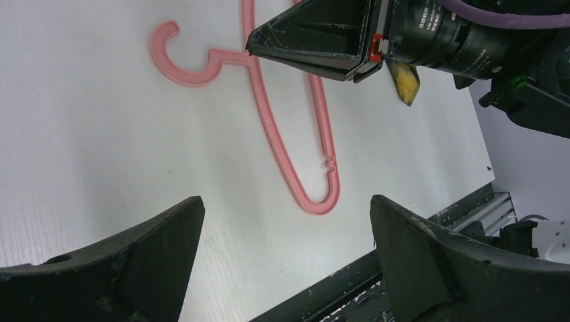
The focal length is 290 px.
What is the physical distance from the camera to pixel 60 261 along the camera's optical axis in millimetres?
69

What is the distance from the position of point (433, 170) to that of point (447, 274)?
55.3 centimetres

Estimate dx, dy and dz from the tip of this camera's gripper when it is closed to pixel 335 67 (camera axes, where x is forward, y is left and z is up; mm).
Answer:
(70, -36, 90)

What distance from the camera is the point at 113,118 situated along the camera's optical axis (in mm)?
271

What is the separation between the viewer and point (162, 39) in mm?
309

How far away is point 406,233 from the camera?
10.1cm

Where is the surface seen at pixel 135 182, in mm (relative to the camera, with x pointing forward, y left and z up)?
(272, 145, -20)

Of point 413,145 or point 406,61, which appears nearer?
point 406,61

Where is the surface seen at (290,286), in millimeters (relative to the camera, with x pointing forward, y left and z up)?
(345, -1, -148)

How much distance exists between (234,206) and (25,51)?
23.0 cm

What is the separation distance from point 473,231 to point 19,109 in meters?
0.734

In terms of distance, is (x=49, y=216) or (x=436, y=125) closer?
(x=49, y=216)

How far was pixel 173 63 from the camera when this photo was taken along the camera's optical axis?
1.027 ft

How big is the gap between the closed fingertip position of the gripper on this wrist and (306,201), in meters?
0.231

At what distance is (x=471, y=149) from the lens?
683 millimetres

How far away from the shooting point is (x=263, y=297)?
1.061ft

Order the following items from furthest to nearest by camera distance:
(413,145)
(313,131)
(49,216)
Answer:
1. (413,145)
2. (313,131)
3. (49,216)

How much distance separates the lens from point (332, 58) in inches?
8.12

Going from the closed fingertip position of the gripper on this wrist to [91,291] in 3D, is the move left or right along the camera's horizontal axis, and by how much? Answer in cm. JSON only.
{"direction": "left", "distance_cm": 4.2}

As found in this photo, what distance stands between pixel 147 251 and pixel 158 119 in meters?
0.235

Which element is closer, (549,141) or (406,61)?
(406,61)

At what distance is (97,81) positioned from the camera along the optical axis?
269 mm

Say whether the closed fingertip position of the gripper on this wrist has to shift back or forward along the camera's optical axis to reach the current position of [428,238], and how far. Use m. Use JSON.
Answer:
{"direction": "back", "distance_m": 0.062}

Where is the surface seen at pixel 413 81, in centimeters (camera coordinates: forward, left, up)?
(55.1, -23.5, 15.4)

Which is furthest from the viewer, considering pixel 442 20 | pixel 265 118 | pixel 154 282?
pixel 265 118

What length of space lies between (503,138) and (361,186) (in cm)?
52.9

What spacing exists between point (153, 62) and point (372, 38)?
0.225 m
